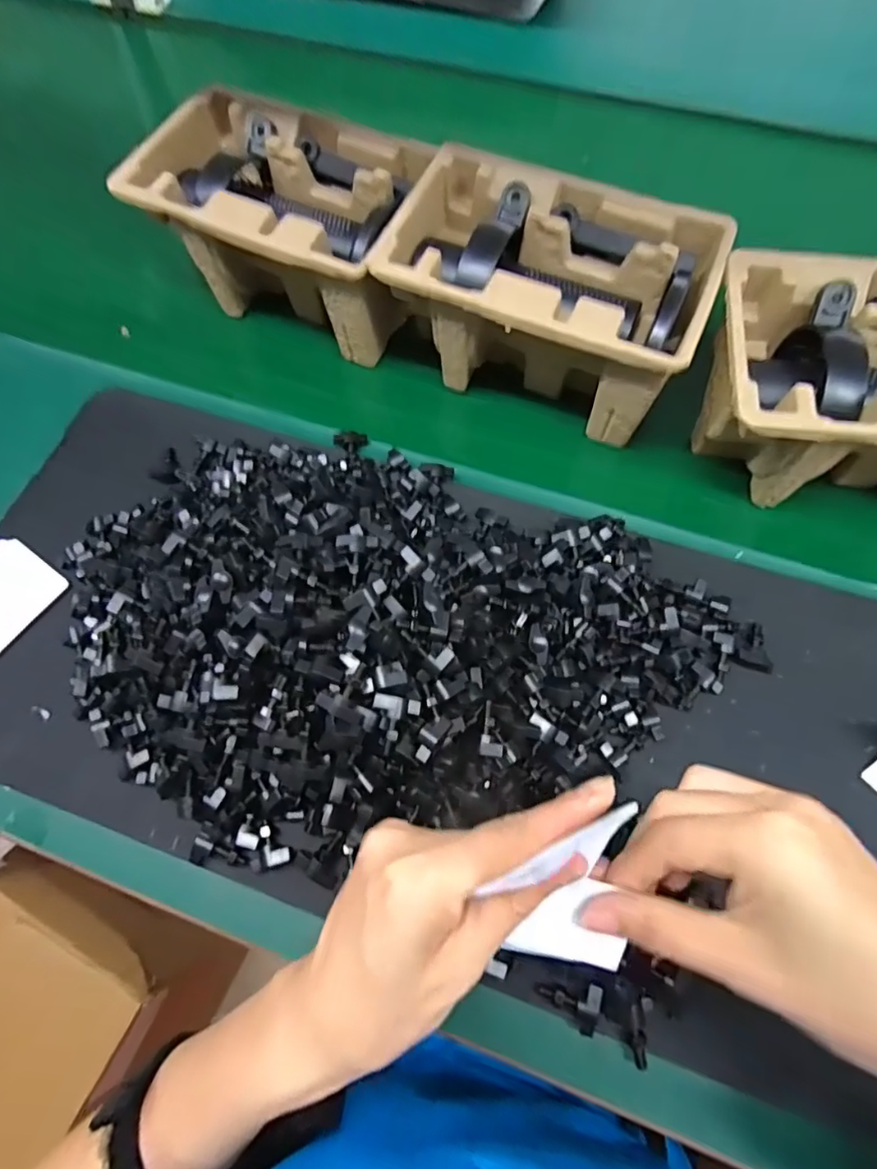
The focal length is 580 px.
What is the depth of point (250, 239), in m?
0.43
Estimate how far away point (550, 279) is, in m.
0.39
